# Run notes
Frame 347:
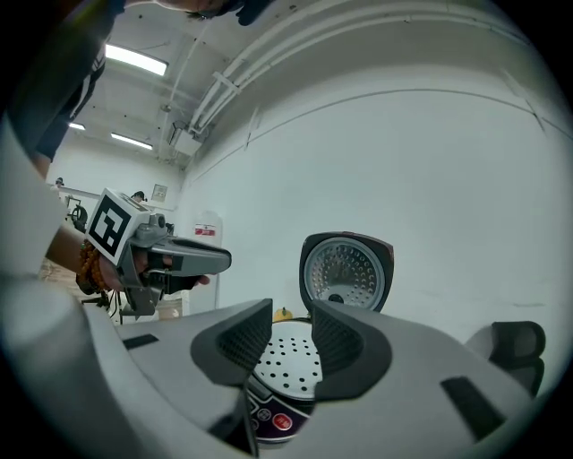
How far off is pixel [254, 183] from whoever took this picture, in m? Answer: About 1.112 m from the camera.
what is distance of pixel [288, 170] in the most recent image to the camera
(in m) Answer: 0.893 m.
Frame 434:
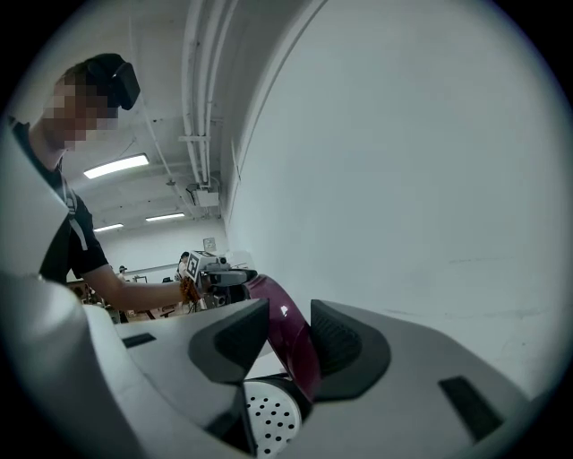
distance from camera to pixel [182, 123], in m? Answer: That's 1.602 m.
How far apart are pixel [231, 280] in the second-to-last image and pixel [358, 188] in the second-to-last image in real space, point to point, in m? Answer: Approximately 1.165 m.
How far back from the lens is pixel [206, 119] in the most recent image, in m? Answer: Somewhere near 1.123 m.
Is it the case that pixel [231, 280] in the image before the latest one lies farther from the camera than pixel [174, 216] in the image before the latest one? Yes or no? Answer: no
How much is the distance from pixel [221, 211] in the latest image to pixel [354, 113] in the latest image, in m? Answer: About 5.268 m.
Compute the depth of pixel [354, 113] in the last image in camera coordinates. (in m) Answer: Estimated at 0.260 m.
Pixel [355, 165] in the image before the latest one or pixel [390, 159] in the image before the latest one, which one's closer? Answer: It's pixel [390, 159] in the image before the latest one.
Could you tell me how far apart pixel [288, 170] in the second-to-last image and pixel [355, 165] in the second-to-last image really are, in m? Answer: I'd say 0.447 m.
